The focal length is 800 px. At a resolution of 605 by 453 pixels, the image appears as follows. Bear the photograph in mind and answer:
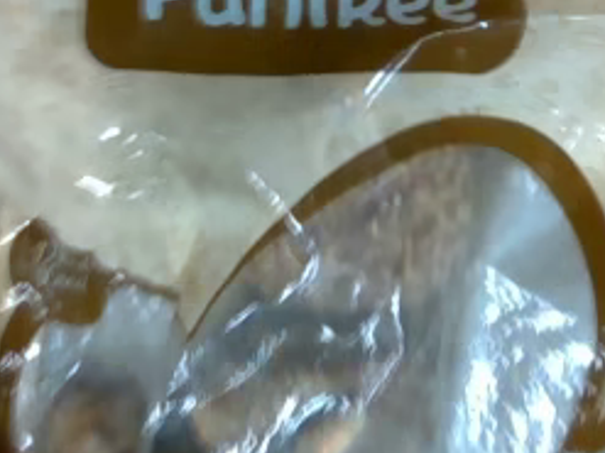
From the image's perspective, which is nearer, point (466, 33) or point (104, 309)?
point (466, 33)

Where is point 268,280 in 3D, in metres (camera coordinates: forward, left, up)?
(0.161, 0.007, -0.011)

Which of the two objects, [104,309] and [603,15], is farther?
[104,309]

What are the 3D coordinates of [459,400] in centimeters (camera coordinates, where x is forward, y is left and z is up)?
(16.1, -3.1, -3.5)

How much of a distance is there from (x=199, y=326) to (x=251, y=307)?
0.038ft

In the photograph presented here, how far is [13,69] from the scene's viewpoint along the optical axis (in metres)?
0.149

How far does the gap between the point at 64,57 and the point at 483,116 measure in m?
0.079

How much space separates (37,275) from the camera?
6.50 inches

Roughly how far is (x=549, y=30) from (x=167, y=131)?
0.074 metres

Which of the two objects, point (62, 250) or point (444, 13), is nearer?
point (444, 13)

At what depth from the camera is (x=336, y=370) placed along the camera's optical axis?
16.2 cm

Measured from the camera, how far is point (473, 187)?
15.2 centimetres

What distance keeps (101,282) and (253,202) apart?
0.036m

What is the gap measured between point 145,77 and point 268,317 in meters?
0.053

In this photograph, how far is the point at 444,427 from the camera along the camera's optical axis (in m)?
0.162

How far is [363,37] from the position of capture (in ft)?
0.471

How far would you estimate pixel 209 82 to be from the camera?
0.149m

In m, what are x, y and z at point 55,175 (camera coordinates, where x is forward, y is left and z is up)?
(0.157, 0.049, 0.010)

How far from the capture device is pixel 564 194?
6.03 inches

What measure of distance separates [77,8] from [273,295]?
0.218ft

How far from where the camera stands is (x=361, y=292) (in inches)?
6.26
